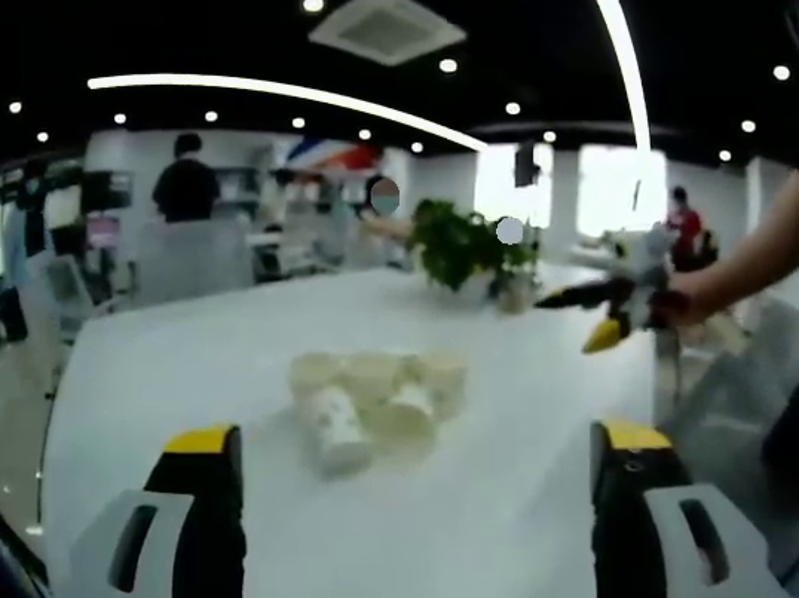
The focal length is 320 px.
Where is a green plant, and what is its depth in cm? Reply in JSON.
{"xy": [459, 244], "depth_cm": 81.7}
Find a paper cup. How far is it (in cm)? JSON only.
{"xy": [343, 448], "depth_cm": 28.6}
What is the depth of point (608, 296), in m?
0.359
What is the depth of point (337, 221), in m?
2.875
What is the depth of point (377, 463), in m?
0.320
